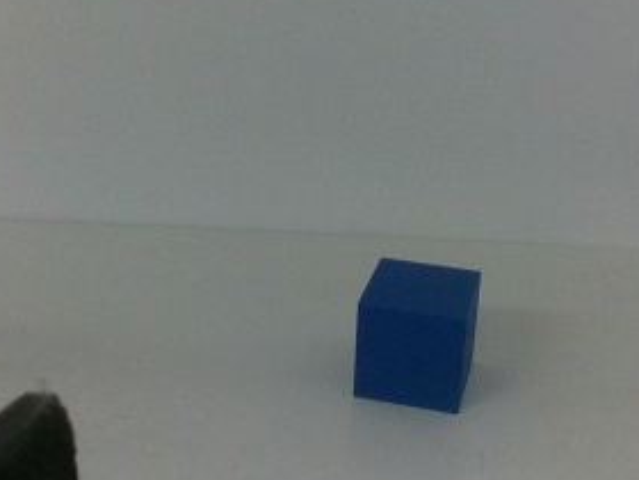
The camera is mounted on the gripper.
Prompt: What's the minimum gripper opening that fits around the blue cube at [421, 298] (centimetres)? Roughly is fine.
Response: 5 centimetres wide.

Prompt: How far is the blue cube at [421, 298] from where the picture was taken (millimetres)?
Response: Roughly 468 millimetres.

